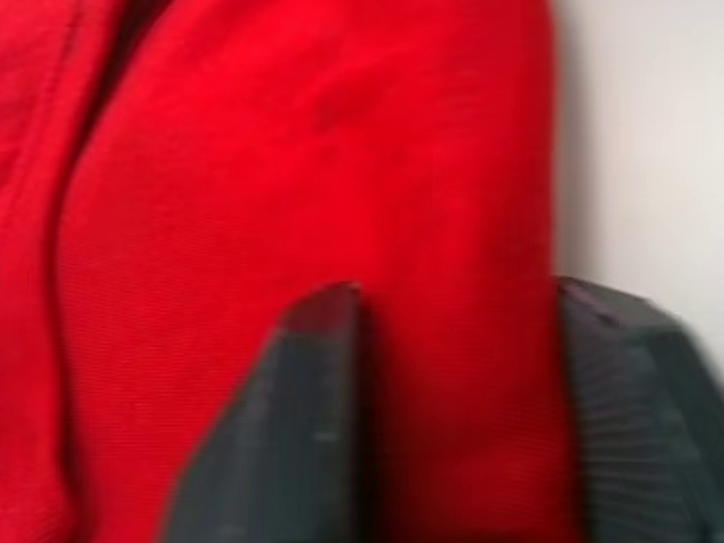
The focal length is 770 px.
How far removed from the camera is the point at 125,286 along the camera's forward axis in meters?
0.13

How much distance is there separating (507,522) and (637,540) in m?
0.01

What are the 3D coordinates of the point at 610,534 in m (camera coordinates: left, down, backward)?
(-0.023, 0.025, -0.072)

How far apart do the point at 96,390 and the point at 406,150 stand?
0.06 m

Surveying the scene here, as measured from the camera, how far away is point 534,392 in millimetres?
80

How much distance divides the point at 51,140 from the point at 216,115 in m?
0.04

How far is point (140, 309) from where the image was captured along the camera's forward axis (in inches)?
4.82

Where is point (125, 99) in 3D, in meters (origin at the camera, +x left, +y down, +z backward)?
(0.046, -0.033, -0.148)

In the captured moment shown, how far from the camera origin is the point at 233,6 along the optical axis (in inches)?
5.76

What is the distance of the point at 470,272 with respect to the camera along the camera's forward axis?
0.282ft

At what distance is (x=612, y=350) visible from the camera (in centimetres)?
7.2

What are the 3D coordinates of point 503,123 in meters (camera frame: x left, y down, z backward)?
(-0.018, -0.019, -0.098)

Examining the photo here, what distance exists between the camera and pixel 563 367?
8.3 centimetres

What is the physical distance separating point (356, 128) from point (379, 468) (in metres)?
0.05

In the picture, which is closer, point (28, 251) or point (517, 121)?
point (517, 121)

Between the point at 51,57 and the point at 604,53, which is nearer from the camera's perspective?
the point at 604,53

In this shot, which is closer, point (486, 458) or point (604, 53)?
point (486, 458)

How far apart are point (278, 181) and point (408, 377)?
4.7 centimetres

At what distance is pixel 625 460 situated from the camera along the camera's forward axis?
0.07 meters

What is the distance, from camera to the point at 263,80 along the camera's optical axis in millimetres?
134

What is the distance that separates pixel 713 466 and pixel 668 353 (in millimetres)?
11

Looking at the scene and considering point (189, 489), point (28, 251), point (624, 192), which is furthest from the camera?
point (28, 251)

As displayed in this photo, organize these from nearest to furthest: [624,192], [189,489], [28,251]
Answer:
[189,489] → [624,192] → [28,251]
